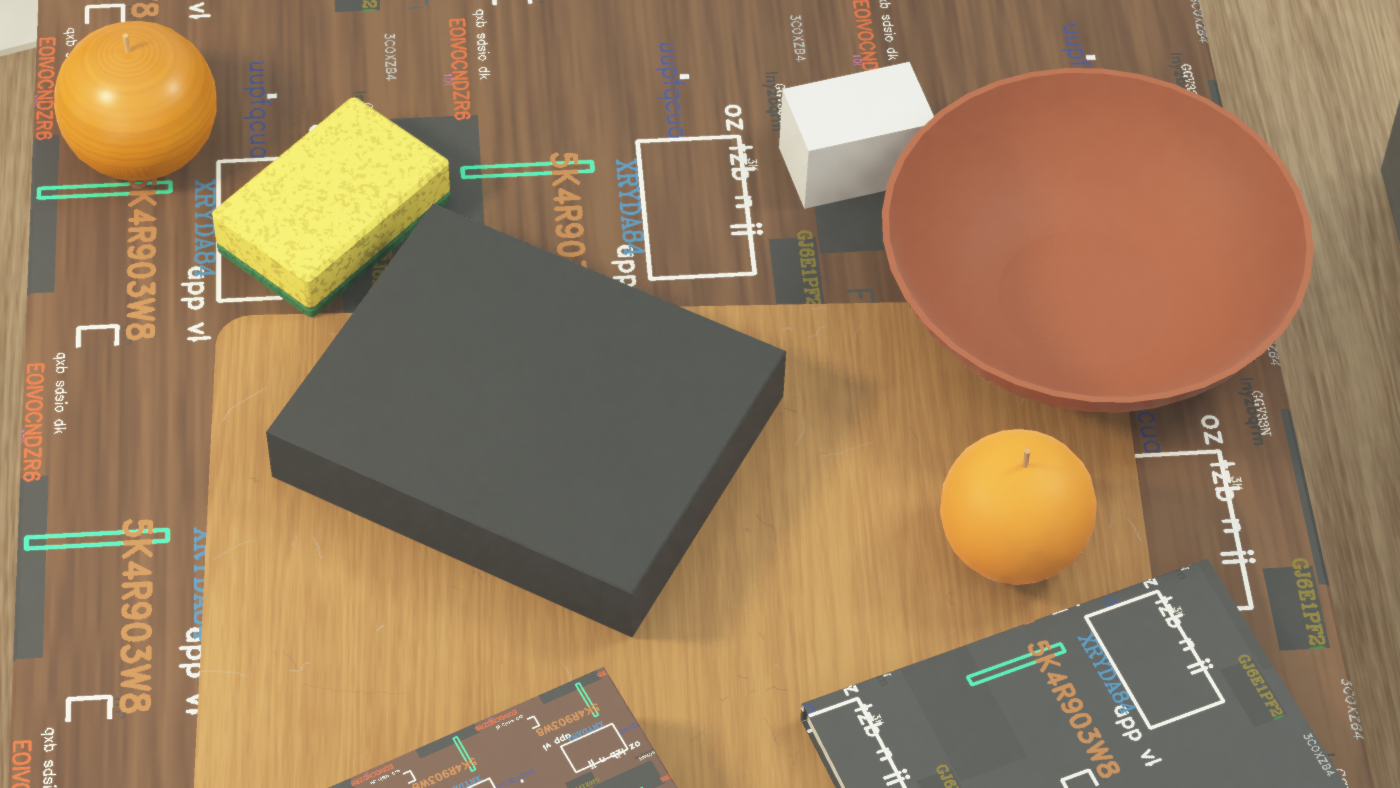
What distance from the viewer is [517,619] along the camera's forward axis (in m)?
1.50

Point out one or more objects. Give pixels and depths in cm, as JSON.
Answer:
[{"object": "box", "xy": [529, 417], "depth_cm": 151.7}, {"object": "block", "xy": [849, 132], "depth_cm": 160.8}]

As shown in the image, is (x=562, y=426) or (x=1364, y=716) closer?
(x=562, y=426)

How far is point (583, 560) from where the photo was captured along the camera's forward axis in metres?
1.47

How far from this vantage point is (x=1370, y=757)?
2.28 m

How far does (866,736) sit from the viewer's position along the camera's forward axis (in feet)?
4.76

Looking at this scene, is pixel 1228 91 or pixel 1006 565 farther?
pixel 1228 91

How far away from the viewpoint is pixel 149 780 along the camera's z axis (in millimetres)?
1448

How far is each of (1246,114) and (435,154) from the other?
112.1 cm

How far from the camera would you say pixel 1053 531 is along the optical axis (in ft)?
4.83

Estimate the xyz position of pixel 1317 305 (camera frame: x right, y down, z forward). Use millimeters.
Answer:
(431, -62, 2497)

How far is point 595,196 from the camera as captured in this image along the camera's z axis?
163.6 centimetres

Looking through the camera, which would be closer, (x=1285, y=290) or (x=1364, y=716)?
(x=1285, y=290)

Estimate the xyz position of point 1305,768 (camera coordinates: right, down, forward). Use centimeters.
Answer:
(24.5, 15.2, 144.7)

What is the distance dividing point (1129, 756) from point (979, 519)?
11.5cm

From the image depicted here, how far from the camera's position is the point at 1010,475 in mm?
1474

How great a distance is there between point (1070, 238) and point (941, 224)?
0.06m

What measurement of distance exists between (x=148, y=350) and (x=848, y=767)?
37.3cm
